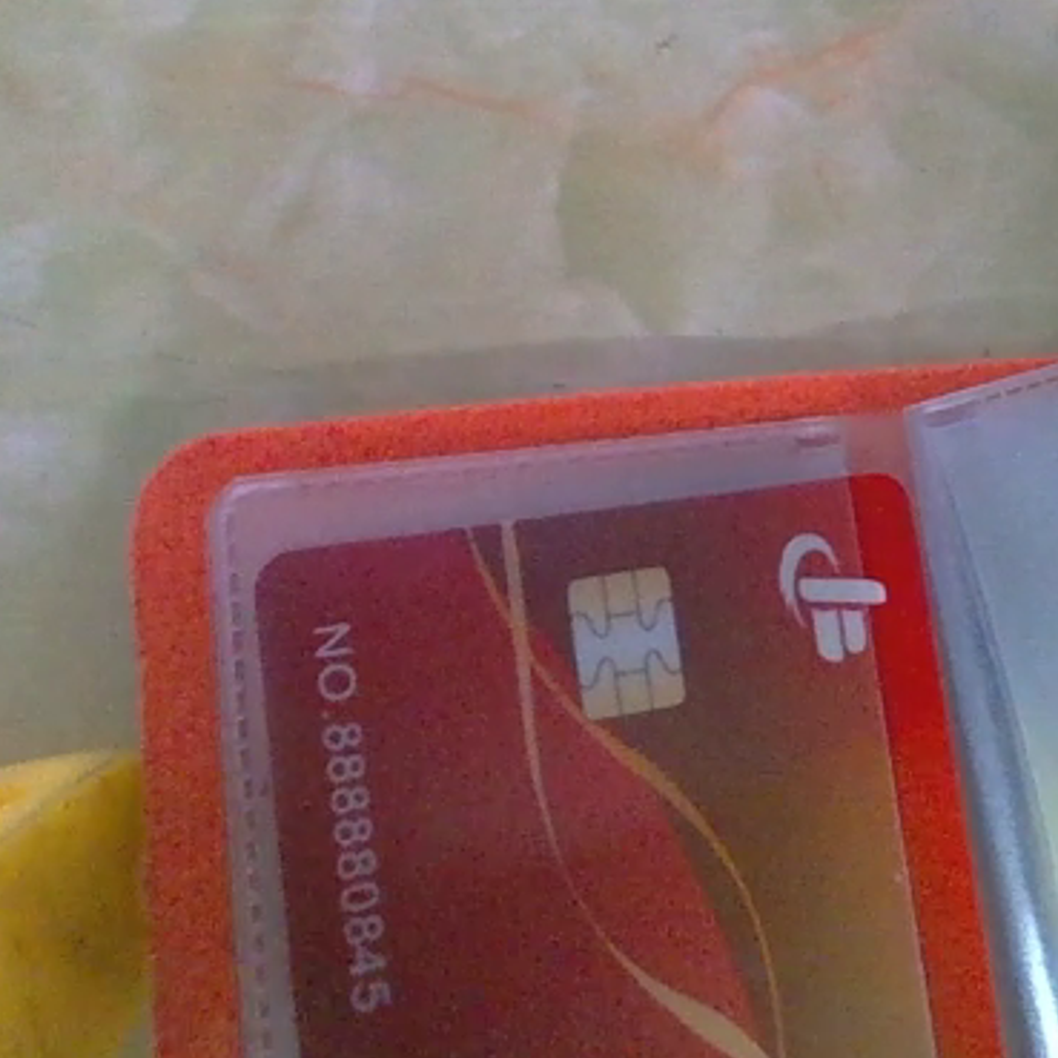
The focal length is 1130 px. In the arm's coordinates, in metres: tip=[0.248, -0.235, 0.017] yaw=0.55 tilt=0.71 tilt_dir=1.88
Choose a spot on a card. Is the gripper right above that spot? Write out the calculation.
Card: pixel (580, 804)
Where the gripper would land: (635, 732)
Error right in the picture ~ -0.005 m
Error up in the picture ~ -0.005 m
Picture right, in the arm's axes = (cos(yaw), sin(yaw)) = (cos(0.55), sin(0.55)) = (0.853, 0.523)
Picture up, in the arm's axes = (-sin(yaw), cos(yaw)) = (-0.523, 0.853)
Move = error right * picture right + error up * picture up = -0.005 * (0.853, 0.523) + (-0.005) * (-0.523, 0.853) = (-0.002, -0.007) m
New position = tip + move = (0.248, -0.235) + (-0.002, -0.007) = (0.246, -0.242) m
Length of the move = sqrt((-0.002)**2 + (-0.007)**2) = 0.007 m
Lined up (within 0.02 m)? 0.007 < 0.02, so yes
